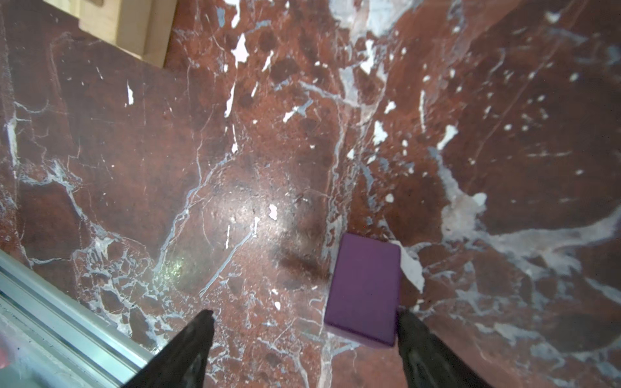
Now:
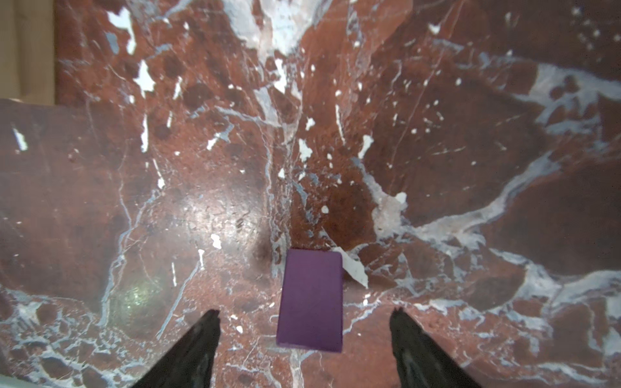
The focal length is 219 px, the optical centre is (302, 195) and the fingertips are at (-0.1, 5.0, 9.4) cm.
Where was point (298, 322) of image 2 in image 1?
[345, 304]
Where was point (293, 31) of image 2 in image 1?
[390, 14]
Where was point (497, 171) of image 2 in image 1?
[610, 186]
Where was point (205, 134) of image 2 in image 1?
[284, 106]
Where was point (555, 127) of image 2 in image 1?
out of view
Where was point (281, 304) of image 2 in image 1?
[330, 282]
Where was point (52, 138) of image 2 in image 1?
[154, 96]
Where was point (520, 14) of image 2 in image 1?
out of view
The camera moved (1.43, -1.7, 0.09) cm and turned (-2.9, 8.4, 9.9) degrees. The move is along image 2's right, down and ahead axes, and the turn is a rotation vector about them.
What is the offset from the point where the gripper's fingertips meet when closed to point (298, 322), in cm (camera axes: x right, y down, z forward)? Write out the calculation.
In image 1: (345, 304)
Lens distortion: small
Without the rotation = (345, 304) rotated by (2.9, -8.4, -9.9) degrees = (328, 282)
Disparity in y = 282 - 322 = -40 px
Pixels from centre = 282 - 195 = 87 px
Depth = (focal length · move down - pixels from centre · move ahead) / disparity = (219 · (-1.7) - 87 · 0.09) / (-40) = (-372.3 - 7.83) / (-40) = -380.13 / (-40) = 9.5 cm
Right of the camera ≈ -0.2 cm
Down from the camera ≈ 5.2 cm
Offset = (right, down, depth) - fingertips = (-0.2, 5.2, 9.5) - (-0.1, 5.0, 9.4) = (-0.1, 0.2, 0.1) cm
Between the fingers? yes
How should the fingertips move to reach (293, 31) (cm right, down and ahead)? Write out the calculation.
In image 1: (390, 14)
Lens distortion: small
Without the rotation = (390, 14) rotated by (2.9, -8.4, -9.9) degrees = (325, -8)
Disparity in y = -8 - 31 = -39 px
Pixels from centre = -8 - 195 = -203 px
Depth = (focal length · move down - pixels from centre · move ahead) / disparity = (219 · (-1.7) - (-203) · 0.09) / (-39) = (-372.3 - (-18.27)) / (-39) = -354.03 / (-39) = 9.1 cm
Right of the camera ≈ -0.4 cm
Down from the camera ≈ -6.4 cm
Offset = (right, down, depth) - fingertips = (-0.4, -6.4, 9.1) - (-0.1, 5.0, 9.4) = (-0.3, -11.4, -0.3) cm
Between the fingers? no
